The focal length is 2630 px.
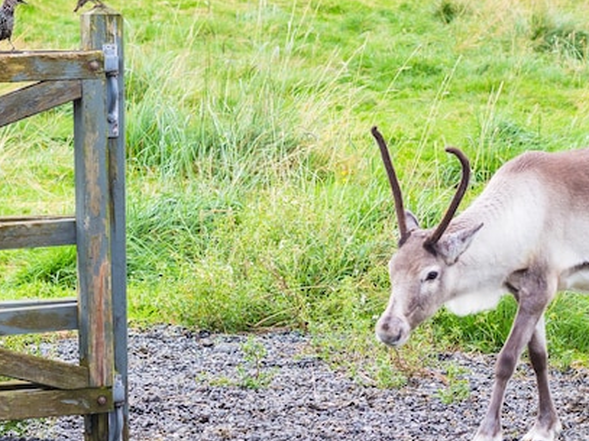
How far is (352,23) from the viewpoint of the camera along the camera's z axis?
3244cm

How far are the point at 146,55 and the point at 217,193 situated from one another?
6032mm

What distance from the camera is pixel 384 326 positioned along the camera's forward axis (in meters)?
10.9

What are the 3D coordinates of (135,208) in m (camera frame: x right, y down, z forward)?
(-1.10, -0.08, 18.14)

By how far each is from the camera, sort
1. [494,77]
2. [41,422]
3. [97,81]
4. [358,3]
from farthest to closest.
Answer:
1. [358,3]
2. [494,77]
3. [41,422]
4. [97,81]

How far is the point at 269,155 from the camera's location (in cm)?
1977

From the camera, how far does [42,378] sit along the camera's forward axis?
10085 millimetres

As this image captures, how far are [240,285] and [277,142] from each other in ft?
13.7

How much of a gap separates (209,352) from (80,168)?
479 centimetres

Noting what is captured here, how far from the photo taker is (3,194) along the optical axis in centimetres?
2038

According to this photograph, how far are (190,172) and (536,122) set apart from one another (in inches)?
222

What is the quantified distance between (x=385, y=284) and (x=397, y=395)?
2.82 m

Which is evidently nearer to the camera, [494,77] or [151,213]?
[151,213]

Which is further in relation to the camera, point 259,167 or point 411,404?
point 259,167

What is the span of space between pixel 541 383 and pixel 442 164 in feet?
31.2

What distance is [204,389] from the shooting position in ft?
44.0

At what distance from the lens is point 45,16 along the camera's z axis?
100 ft

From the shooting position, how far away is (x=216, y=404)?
12.9 m

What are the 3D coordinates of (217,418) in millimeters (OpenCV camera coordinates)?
(-363, 939, 12453)

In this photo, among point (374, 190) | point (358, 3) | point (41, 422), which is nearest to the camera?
point (41, 422)

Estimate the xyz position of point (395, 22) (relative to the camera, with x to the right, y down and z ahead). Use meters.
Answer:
(1.26, -2.47, 32.81)

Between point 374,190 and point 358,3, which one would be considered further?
point 358,3

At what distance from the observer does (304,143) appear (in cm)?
2032
